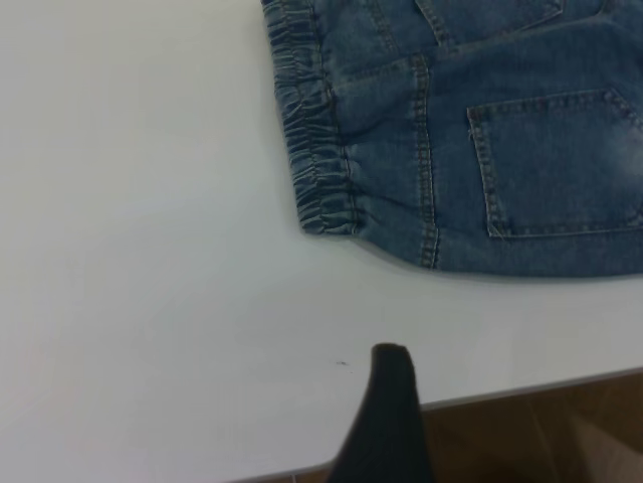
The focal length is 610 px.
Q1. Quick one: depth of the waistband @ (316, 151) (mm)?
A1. approximately 440 mm

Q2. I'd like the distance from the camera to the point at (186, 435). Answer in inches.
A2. approximately 14.6 in

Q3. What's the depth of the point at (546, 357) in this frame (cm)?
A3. approximately 38.7 cm

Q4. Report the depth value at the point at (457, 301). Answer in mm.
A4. approximately 410 mm

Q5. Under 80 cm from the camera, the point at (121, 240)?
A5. yes

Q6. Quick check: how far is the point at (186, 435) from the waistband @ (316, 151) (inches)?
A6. approximately 8.2 in

